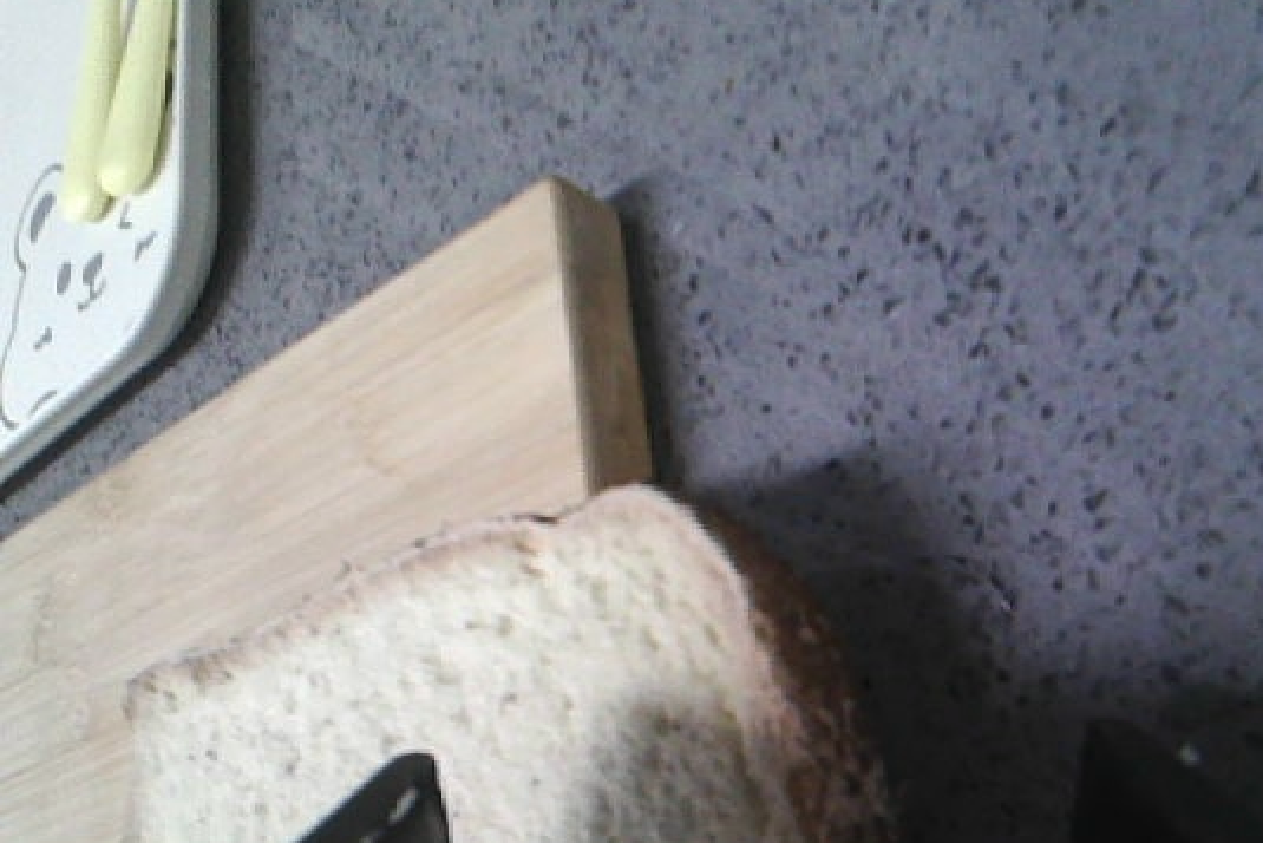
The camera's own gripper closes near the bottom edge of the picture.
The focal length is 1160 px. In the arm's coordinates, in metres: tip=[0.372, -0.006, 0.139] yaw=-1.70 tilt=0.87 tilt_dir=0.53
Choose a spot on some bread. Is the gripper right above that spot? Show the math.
Bread: pixel (546, 773)
Where the gripper would land: (823, 826)
Error right in the image ≈ -0.039 m
Error up in the image ≈ 0.007 m
Image right, in the arm's axes = (cos(yaw), sin(yaw)) = (cos(-1.70), sin(-1.70)) = (-0.129, -0.992)
Image up, in the arm's axes = (-sin(yaw), cos(yaw)) = (0.992, -0.129)
Move = error right × image right + error up × image up = -0.039 × (-0.129, -0.992) + 0.007 × (0.992, -0.129) = (0.012, 0.038) m
Goal = tip + move = (0.372, -0.006) + (0.012, 0.038) = (0.384, 0.032) m
Length of the move = √(0.012² + 0.038²) = 0.040 m
Lined up (within 0.02 m)? 0.040 ≥ 0.02, so no
